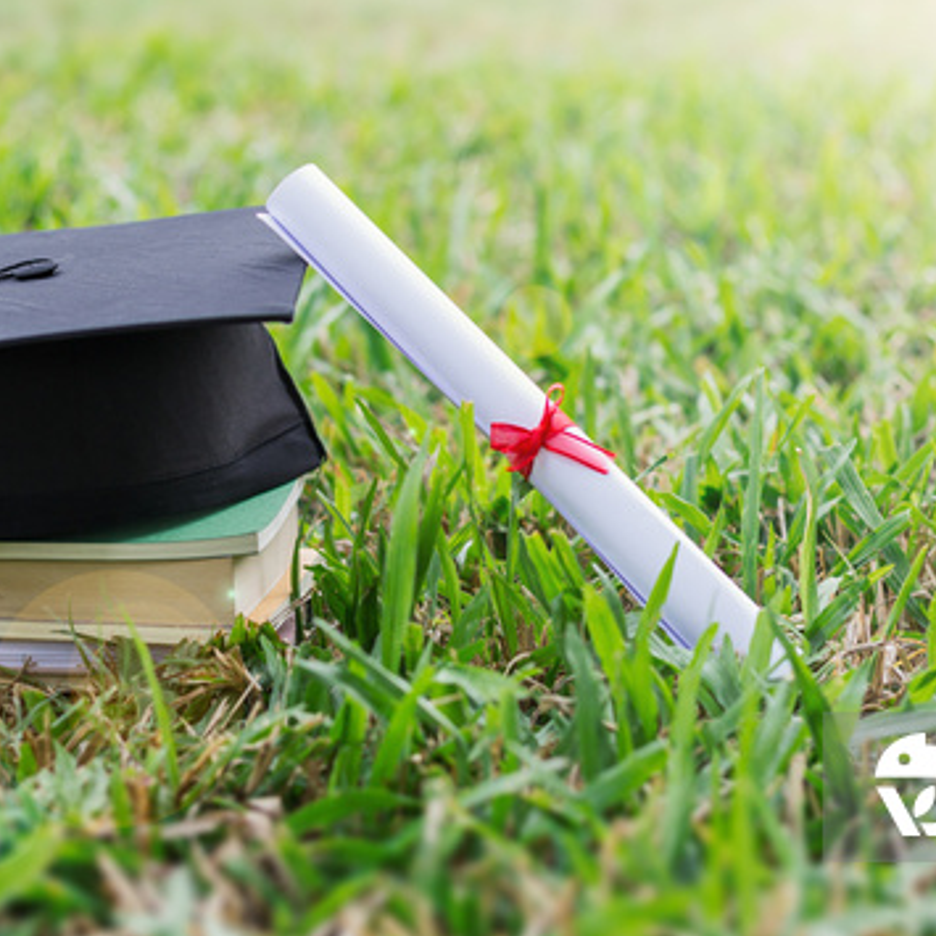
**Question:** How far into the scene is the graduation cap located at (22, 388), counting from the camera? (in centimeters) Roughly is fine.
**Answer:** 74

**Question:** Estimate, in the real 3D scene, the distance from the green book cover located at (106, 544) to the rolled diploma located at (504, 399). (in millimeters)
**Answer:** 166

